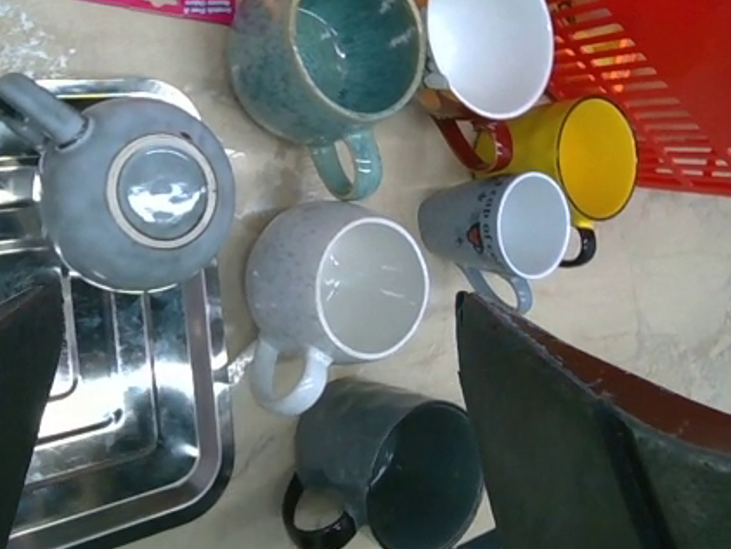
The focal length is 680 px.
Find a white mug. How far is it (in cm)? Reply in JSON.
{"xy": [477, 215], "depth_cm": 43.2}
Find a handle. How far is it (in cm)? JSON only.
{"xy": [307, 392], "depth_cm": 35.5}
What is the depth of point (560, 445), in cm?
9.1
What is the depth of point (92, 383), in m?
0.377
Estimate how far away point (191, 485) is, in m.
0.399
